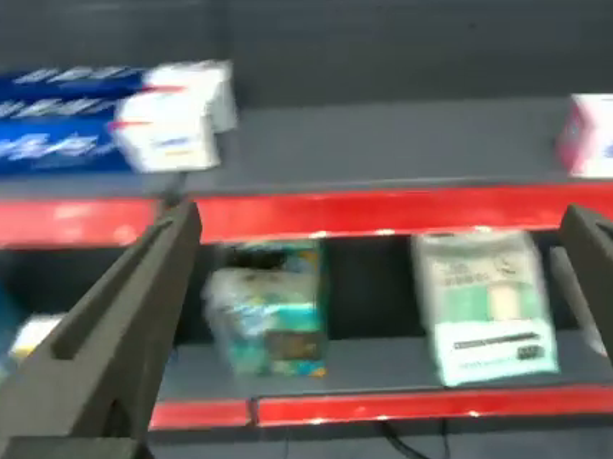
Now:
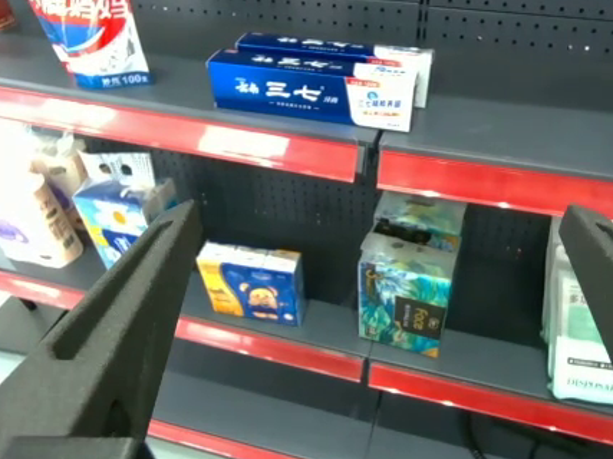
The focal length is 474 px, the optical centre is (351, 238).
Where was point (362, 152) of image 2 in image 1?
[160, 205]
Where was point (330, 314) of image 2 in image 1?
[203, 357]
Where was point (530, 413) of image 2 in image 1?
[426, 408]
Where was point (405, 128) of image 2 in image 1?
[207, 164]
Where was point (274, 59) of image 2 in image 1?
[16, 108]
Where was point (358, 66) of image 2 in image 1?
[127, 102]
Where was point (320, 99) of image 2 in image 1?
[86, 152]
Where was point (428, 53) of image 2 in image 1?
[218, 68]
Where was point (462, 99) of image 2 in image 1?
[276, 111]
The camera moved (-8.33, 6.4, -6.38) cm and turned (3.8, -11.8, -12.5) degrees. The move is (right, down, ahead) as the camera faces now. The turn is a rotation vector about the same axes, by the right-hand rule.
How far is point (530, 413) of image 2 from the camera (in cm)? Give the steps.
Match in image 1: (426, 408)
Lens distortion: small
With the camera's turn undone = (426, 408) rotated by (-3.8, 11.8, 12.5) degrees = (487, 478)
Parallax in y = 478 - 413 = 65 px
Pixels from centre = 478 - 238 = 240 px
Depth = (focal length * move down - pixels from centre * move ahead) / parallax = (474 * 6.4 - 240 * (-6.38)) / 65 = (3033.6 - (-1531.2)) / 65 = 4564.8 / 65 = 70.2 cm
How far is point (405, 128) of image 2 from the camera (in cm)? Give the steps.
Match in image 1: (207, 164)
Lens distortion: small
With the camera's turn undone = (207, 164) rotated by (-3.8, 11.8, 12.5) degrees = (324, 180)
Parallax in x = 324 - 405 = -81 px
Pixels from centre = 324 - 351 = -27 px
Depth = (focal length * move right - pixels from centre * move ahead) / parallax = (474 * (-8.33) - (-27) * (-6.38)) / (-81) = (-3948.42 - 172.26) / (-81) = -4120.68 / (-81) = 50.9 cm
